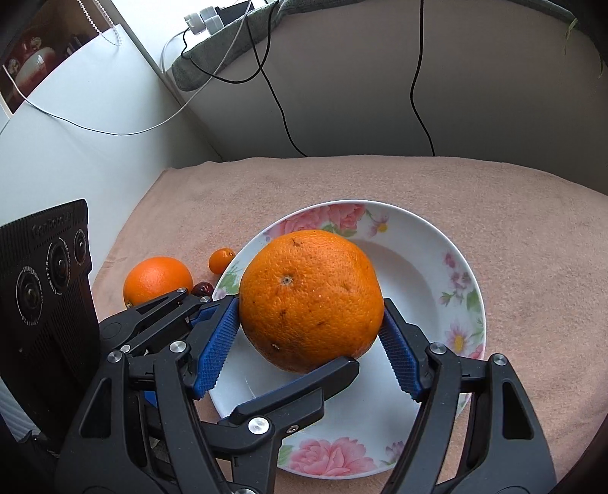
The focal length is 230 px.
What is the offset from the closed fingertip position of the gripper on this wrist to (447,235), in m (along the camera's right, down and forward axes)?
(0.104, -0.040, 0.021)

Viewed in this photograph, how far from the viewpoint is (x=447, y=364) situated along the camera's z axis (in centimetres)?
6.0

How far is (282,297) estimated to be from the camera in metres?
0.092

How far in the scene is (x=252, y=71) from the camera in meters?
0.305

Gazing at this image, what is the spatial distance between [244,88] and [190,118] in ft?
0.700

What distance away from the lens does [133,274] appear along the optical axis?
0.544 feet

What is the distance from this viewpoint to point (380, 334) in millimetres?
104

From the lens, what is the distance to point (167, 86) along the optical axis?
37.8 centimetres

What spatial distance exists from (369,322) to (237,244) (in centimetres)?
16.6

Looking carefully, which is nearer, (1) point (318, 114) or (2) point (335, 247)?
(2) point (335, 247)

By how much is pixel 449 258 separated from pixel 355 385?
93mm

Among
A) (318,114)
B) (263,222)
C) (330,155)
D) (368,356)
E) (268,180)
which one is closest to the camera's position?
(368,356)

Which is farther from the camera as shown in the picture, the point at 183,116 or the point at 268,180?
the point at 183,116

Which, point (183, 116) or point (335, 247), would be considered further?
point (183, 116)

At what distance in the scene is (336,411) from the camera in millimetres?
111

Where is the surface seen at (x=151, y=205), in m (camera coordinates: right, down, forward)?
(-0.296, -0.066, 0.375)

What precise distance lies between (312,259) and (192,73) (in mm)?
467

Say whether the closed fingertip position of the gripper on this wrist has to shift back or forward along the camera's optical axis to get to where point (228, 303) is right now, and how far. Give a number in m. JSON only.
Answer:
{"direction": "back", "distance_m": 0.023}

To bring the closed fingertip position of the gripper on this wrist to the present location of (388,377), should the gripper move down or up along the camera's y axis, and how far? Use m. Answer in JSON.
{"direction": "down", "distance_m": 0.044}

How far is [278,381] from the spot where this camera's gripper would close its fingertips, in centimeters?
6.1

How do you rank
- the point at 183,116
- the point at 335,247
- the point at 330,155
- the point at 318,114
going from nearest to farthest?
the point at 335,247, the point at 318,114, the point at 330,155, the point at 183,116

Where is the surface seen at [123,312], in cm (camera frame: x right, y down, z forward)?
(-12.2, 4.8, 11.6)

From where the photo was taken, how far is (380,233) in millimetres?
149

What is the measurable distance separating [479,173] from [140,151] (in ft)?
1.845

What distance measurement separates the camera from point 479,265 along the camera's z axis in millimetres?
129

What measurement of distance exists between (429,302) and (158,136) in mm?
555

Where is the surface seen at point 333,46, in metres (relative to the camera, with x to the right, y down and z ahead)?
(0.037, -0.257, 0.231)
